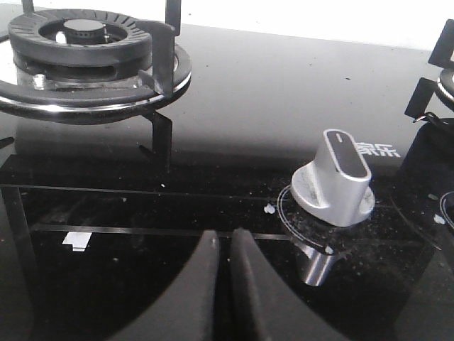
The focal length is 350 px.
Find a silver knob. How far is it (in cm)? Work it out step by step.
Position in the image: (330, 187)
Edge pixels: (315, 216), (360, 154)
Apparent span = sqrt((360 - 315)**2 + (216 - 154)**2) = 77 px
Real span ~ 3.8 cm
Distance = focal length * real span / apparent span = 350 * 3.8 / 77 = 17.3 cm
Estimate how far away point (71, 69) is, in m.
0.27
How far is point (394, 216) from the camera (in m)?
0.20
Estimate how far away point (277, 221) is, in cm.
18.5
